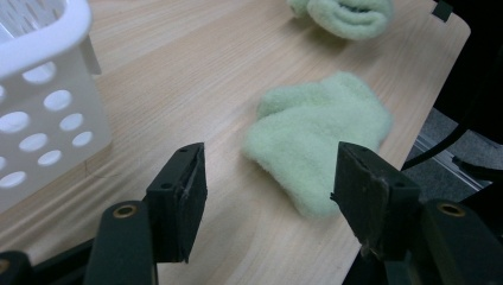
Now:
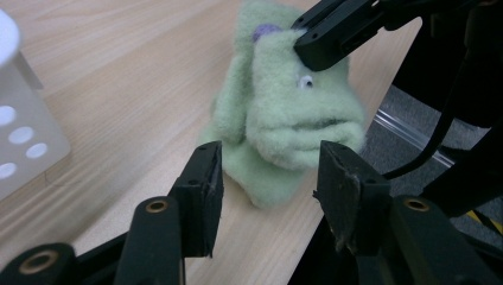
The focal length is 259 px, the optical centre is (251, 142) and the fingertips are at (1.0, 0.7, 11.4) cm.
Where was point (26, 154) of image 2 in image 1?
[72, 142]
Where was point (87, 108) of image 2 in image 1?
[128, 97]
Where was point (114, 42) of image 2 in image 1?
[157, 30]
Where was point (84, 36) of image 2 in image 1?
[128, 22]
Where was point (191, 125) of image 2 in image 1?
[234, 123]
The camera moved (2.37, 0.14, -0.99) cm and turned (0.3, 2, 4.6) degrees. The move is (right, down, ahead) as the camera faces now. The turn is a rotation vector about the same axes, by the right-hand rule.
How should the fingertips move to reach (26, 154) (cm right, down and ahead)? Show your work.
Match in image 1: (72, 142)
Lens distortion: small
Corrected for the turn = (72, 142) rotated by (-0.3, -2, -4.6) degrees = (59, 158)
Shift in x = 59 - 26 = 33 px
Pixels from centre = 59 - 251 = -192 px
Depth = (focal length * move right - pixels from centre * move ahead) / shift = (259 * 2.37 - (-192) * (-0.99)) / 33 = (613.83 - 190.08) / 33 = 423.75 / 33 = 12.8 cm
Right of the camera: about -11.3 cm
Down from the camera: about 0.6 cm
From the fingertips = (right, down, depth) - fingertips = (-11.3, 0.6, 12.8) - (1.0, 0.7, 11.4) = (-12.3, -0.1, 1.4) cm
Is that point where the fingertips would close? no
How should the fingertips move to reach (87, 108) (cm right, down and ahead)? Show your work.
Match in image 1: (128, 97)
Lens distortion: small
Corrected for the turn = (128, 97) rotated by (-0.3, -2, -4.6) degrees = (114, 108)
Shift in x = 114 - 87 = 27 px
Pixels from centre = 114 - 251 = -137 px
Depth = (focal length * move right - pixels from centre * move ahead) / shift = (259 * 2.37 - (-137) * (-0.99)) / 27 = (613.83 - 135.63) / 27 = 478.2 / 27 = 17.7 cm
Right of the camera: about -11.4 cm
Down from the camera: about -2.4 cm
From the fingertips = (right, down, depth) - fingertips = (-11.4, -2.4, 17.7) - (1.0, 0.7, 11.4) = (-12.4, -3.1, 6.3) cm
Is that point where the fingertips would close? no
